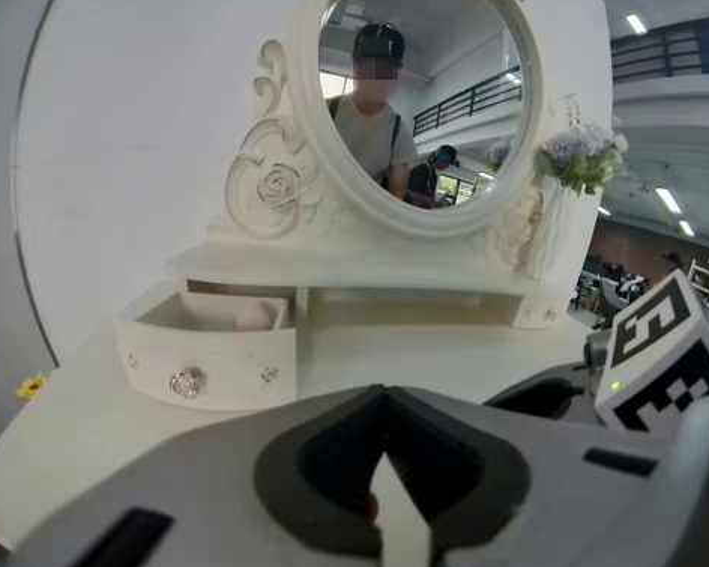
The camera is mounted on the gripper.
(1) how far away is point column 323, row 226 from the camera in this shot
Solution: Approximately 0.365 m.
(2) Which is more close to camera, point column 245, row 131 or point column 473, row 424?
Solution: That's point column 473, row 424.
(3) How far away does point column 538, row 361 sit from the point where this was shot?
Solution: Point column 538, row 361 sits about 0.283 m away.
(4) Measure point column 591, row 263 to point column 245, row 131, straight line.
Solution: Just about 6.115 m.
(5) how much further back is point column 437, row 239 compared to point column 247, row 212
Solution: by 0.071 m
